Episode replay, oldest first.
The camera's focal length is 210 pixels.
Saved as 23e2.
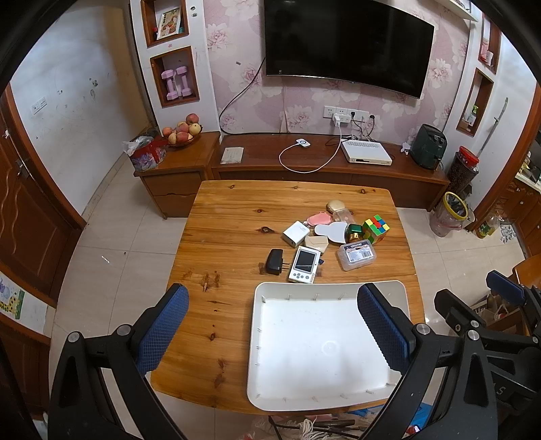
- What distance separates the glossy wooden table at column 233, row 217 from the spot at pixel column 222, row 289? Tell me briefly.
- Straight line: 21 centimeters.
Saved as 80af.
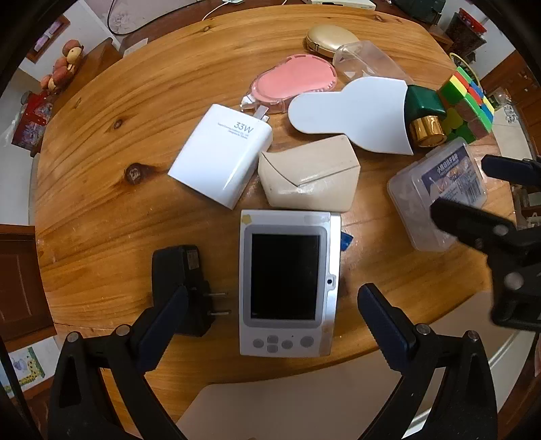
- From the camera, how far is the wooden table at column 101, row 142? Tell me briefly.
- 14 centimeters.
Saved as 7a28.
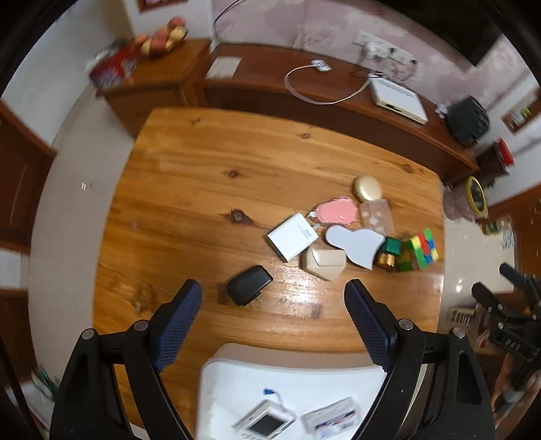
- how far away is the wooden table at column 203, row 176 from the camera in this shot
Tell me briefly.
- Maybe 30 centimeters.
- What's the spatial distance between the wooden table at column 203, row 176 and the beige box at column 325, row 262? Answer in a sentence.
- My estimate is 21 centimeters.
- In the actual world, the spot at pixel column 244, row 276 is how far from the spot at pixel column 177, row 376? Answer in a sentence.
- That's roughly 20 centimeters.
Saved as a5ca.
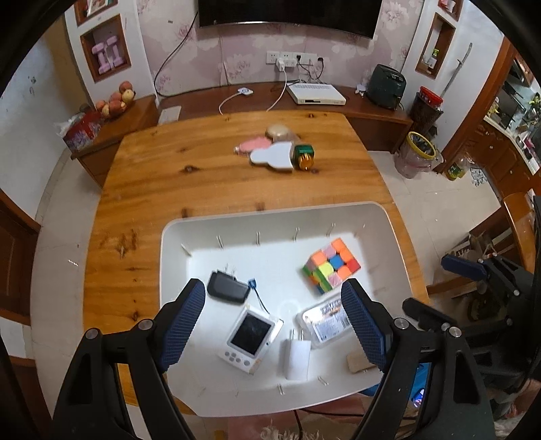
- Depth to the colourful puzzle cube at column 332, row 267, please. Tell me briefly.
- Roughly 26 centimeters from the viewpoint.
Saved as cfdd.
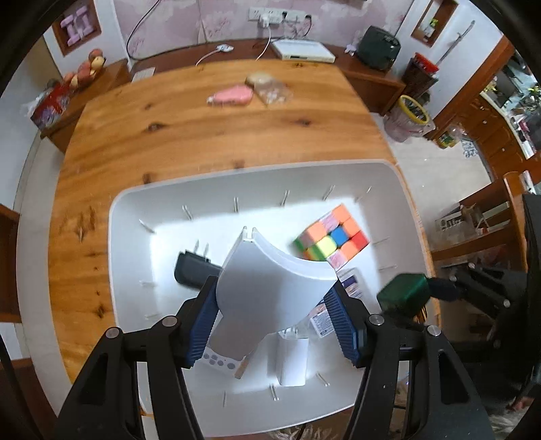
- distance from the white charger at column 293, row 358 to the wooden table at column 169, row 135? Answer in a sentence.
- The distance is about 34 centimeters.
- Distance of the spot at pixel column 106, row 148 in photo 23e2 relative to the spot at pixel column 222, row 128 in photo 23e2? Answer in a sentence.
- That's roughly 142 centimeters.
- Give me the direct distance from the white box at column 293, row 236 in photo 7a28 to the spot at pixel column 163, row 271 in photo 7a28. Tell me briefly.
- approx 19 centimeters
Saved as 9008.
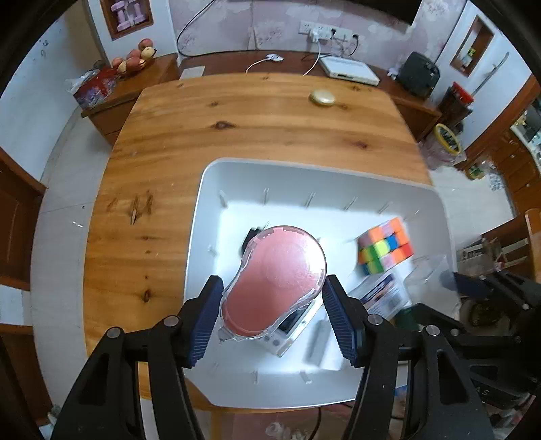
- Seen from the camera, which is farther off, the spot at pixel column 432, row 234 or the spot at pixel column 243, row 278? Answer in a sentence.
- That would be the spot at pixel column 432, row 234.
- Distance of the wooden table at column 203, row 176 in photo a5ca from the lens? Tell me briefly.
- 38 centimeters from the camera.
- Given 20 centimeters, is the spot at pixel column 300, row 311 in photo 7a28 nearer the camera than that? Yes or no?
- no
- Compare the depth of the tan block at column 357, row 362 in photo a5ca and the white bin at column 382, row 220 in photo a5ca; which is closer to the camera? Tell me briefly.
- The tan block, I think.
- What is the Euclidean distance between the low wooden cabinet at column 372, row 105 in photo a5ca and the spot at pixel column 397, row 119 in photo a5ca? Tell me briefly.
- Approximately 19 centimeters.
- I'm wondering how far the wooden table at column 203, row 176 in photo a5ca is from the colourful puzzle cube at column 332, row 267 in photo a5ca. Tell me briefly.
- roughly 29 centimeters
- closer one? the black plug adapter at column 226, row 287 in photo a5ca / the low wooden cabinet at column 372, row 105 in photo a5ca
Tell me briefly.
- Should be the black plug adapter.
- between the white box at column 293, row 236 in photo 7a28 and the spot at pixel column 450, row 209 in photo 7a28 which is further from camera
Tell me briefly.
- The spot at pixel column 450, row 209 in photo 7a28.
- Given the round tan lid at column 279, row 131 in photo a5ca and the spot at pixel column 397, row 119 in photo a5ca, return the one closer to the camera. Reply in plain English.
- The round tan lid at column 279, row 131 in photo a5ca, it seems.
